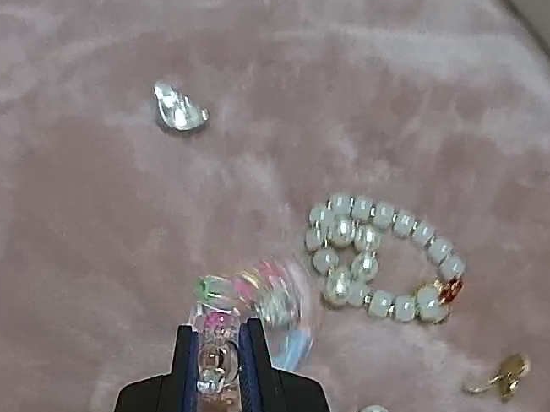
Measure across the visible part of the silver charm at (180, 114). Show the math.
True span ≈ 2.5 cm
Opposite edges: (156, 97), (199, 128)
Span in pixels = √((199 − 156)² + (128 − 97)²) = 53 px
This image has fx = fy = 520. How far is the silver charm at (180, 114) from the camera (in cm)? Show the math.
Distance = focal length × true span / span in pixels = 520 × 2.5 / 53 = 24.5 cm
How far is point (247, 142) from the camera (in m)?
0.243
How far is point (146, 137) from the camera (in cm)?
24.3
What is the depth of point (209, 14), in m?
0.293
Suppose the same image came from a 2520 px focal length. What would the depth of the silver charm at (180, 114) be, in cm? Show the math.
Distance = focal length × true span / span in pixels = 2520 × 2.5 / 53 = 118.9 cm
